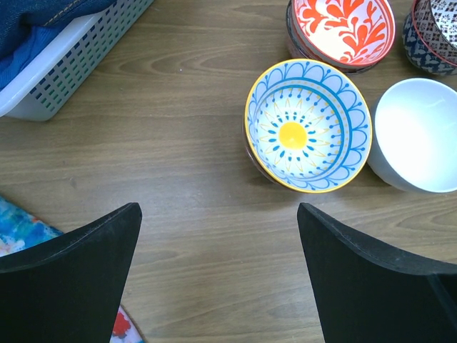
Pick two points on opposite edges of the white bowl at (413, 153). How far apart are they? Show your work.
Actual size ~ 11.4 cm
Opposite edges: (412, 78), (412, 190)
Apparent size = 190 - 78 = 112 px
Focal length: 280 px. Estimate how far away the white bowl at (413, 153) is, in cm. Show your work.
Distance from the camera = focal length * actual size / apparent size = 280 * 11.4 / 112 = 28.5 cm
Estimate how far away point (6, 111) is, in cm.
19.2
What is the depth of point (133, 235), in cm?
13.9
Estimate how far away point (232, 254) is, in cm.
28.9
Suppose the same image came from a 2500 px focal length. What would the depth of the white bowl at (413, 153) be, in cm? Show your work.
Distance from the camera = focal length * actual size / apparent size = 2500 * 11.4 / 112 = 254.5 cm
